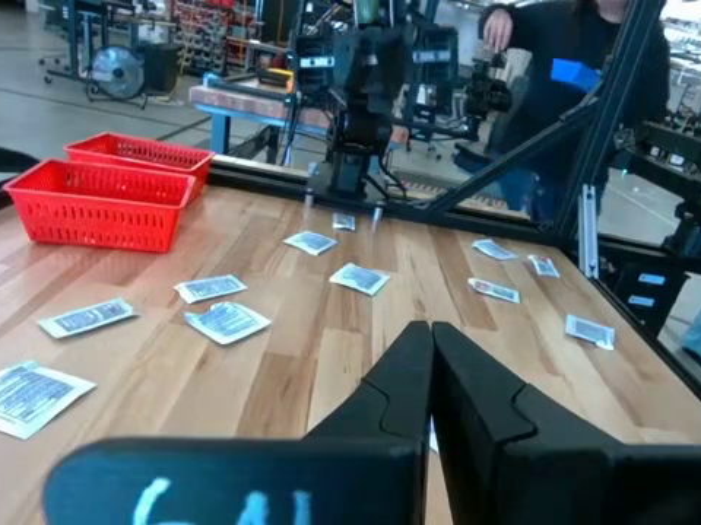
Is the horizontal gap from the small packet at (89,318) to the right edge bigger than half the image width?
yes
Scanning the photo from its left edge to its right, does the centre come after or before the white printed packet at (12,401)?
after
